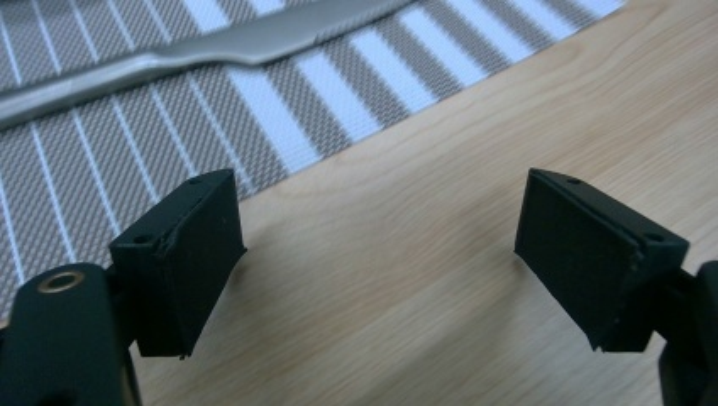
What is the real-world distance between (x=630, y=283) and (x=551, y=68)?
0.098 m

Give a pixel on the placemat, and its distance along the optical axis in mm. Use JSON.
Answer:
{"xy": [127, 153], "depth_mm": 115}

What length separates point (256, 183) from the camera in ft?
0.365

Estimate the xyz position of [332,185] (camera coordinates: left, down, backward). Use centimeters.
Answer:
(0.8, -0.5, -11.2)

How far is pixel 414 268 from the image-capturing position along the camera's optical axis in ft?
0.331

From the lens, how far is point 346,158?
11.6 centimetres

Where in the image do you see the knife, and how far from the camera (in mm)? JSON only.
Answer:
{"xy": [212, 46], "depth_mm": 129}

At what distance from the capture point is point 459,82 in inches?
5.12

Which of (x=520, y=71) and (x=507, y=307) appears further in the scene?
(x=520, y=71)

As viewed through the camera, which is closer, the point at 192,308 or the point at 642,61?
the point at 192,308

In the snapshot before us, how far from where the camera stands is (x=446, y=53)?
0.136 meters

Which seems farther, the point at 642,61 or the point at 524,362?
the point at 642,61

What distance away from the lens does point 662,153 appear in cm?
11.9

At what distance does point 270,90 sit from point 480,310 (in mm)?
97

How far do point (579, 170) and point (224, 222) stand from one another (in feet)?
0.351

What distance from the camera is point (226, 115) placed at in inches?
4.80

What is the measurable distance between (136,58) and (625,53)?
0.178m

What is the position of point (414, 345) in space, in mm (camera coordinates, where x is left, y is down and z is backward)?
(-14, 36, -92)

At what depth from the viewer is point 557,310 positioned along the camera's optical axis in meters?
0.097
